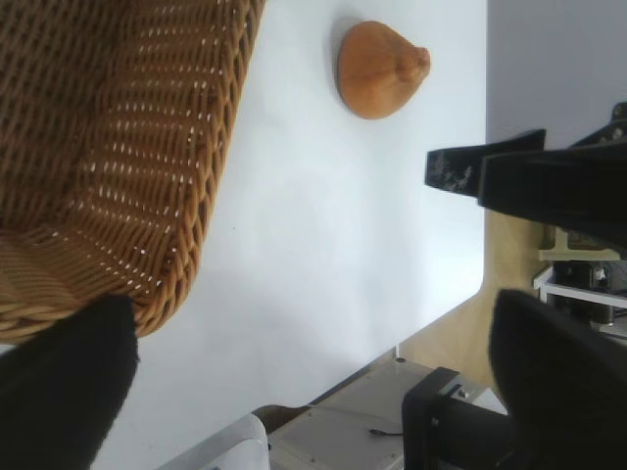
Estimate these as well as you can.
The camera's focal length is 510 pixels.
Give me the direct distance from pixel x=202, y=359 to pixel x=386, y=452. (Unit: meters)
0.218 meters

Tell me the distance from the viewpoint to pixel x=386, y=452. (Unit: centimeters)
47.4 centimeters

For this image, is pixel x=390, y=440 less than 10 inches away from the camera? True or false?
False

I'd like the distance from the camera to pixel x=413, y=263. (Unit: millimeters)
610 millimeters

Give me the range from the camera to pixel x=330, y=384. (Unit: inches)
19.9 inches

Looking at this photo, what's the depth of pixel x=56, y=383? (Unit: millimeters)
90 millimeters

